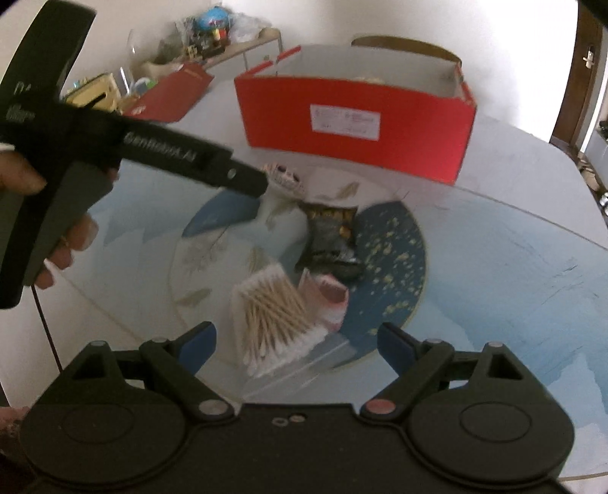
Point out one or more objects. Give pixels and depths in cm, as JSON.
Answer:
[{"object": "pink-and-white packet", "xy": [331, 298], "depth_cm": 20.1}, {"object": "cotton swabs", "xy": [276, 310], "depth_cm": 19.9}]

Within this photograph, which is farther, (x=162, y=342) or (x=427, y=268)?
(x=427, y=268)

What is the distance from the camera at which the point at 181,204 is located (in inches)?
12.45

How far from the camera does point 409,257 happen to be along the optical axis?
23.8 centimetres

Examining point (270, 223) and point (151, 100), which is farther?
point (151, 100)

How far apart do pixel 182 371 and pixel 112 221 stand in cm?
33.9

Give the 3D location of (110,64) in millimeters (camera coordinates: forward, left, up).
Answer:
(631, 652, 672)

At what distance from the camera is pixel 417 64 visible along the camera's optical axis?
0.346 meters

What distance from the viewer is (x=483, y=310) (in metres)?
0.198

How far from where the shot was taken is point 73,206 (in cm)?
11.8

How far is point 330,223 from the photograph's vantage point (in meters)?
0.231

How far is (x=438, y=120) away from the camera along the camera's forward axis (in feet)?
0.774

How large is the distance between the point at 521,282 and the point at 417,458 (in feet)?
0.832

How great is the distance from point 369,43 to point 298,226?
1.063 metres

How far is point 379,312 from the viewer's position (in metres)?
0.210

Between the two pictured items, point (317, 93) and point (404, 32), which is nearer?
point (317, 93)

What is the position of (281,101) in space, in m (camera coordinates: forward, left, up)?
(0.294, 0.020, 0.184)

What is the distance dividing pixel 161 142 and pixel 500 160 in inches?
16.79
